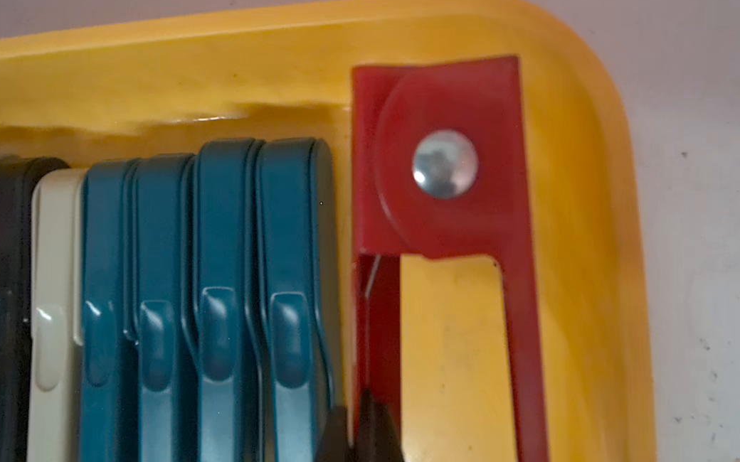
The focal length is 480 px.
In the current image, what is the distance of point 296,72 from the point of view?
0.654ft

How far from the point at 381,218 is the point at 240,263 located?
5.44 inches

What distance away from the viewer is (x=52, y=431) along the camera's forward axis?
227 mm

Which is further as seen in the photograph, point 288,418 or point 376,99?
point 288,418

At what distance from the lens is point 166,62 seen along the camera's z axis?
0.621 ft

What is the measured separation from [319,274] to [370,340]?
11.3 cm

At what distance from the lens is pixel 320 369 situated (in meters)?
0.21

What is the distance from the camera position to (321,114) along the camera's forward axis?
224 millimetres

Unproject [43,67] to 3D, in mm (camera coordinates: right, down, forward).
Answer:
(-134, -63, 190)

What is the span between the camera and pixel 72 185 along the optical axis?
22.2 centimetres

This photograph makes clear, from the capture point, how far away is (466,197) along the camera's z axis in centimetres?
7.9

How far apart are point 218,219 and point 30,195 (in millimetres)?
102

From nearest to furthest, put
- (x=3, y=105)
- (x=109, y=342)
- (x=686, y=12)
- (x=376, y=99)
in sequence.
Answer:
1. (x=376, y=99)
2. (x=686, y=12)
3. (x=109, y=342)
4. (x=3, y=105)

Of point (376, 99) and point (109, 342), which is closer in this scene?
point (376, 99)

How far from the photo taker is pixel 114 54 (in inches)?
7.06

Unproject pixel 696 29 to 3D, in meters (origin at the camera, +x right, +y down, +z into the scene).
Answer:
(0.137, -0.079, 0.191)

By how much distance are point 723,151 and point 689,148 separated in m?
0.01

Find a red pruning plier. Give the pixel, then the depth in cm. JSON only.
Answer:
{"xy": [444, 192], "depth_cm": 7.8}
